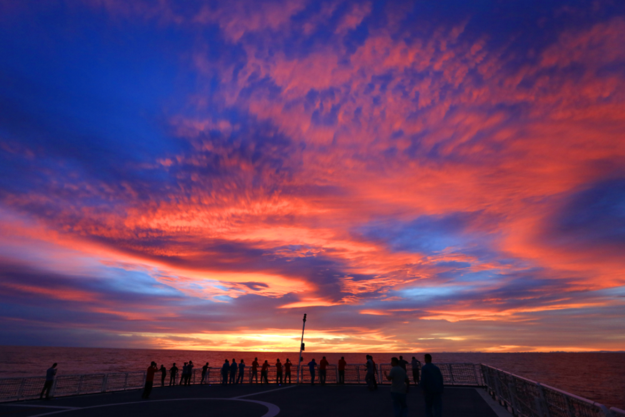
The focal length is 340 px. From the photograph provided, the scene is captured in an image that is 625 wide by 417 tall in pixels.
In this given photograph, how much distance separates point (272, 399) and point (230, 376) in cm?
1156

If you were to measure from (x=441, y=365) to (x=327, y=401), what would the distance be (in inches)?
504

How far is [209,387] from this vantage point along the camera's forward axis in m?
26.6

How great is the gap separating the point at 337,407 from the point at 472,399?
7.17m

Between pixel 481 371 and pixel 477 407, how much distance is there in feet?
29.2

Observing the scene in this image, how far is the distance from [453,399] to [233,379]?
18457 mm

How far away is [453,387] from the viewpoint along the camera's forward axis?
883 inches

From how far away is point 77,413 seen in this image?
14023mm

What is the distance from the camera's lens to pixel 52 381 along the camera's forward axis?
767 inches

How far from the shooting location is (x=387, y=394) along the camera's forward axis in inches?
770

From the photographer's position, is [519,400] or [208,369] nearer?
[519,400]

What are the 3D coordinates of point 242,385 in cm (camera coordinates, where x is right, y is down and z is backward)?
(-577, 1466, -2802)

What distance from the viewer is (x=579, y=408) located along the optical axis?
21.6 feet

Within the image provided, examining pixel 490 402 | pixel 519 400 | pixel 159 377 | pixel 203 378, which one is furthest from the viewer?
pixel 159 377

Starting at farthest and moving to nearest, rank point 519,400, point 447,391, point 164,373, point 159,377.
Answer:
point 159,377, point 164,373, point 447,391, point 519,400

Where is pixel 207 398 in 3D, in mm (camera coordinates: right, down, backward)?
(-5841, 10538, -18750)

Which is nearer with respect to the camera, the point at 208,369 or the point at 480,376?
the point at 480,376

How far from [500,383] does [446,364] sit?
11.1m

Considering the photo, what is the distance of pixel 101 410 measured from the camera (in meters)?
14.8

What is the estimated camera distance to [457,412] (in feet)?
43.6

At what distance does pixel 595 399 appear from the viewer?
5178 cm

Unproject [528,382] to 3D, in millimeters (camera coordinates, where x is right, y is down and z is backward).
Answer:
(6577, 5292, -10297)

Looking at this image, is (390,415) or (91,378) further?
(91,378)
